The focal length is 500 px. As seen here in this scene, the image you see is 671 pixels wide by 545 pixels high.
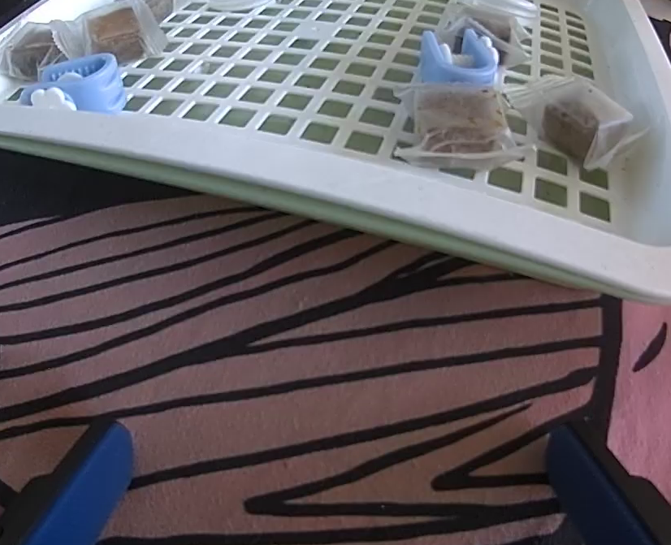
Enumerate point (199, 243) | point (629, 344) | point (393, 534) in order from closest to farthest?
1. point (393, 534)
2. point (629, 344)
3. point (199, 243)

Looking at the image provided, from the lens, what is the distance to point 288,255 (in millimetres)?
147

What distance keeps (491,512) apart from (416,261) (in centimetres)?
7.4

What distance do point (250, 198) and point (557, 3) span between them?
24.7 cm

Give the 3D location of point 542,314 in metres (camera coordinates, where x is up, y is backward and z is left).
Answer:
(-0.012, -0.133, -0.059)

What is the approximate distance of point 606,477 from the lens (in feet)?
0.27

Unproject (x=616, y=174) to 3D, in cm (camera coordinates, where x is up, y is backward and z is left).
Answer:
(3.5, -15.5, -10.0)

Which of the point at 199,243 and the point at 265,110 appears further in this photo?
the point at 265,110

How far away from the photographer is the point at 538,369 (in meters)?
0.12

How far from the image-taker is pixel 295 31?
0.21 meters

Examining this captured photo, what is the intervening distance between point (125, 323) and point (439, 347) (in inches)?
3.44

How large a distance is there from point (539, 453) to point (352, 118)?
12.3cm

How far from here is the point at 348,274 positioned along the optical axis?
14.3 cm

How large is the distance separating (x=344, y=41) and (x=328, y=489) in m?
0.18

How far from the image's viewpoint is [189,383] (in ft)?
0.40

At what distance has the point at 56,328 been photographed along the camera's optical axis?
132mm

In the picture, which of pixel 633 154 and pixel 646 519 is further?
pixel 633 154

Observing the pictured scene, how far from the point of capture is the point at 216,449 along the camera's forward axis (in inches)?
4.41

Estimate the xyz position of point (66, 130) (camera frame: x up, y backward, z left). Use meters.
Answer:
(0.042, -0.128, 0.080)

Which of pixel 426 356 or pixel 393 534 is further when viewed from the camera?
pixel 426 356

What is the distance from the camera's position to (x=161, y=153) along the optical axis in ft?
0.39

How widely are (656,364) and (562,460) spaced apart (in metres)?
0.05

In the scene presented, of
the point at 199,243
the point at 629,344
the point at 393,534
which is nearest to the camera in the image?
the point at 393,534
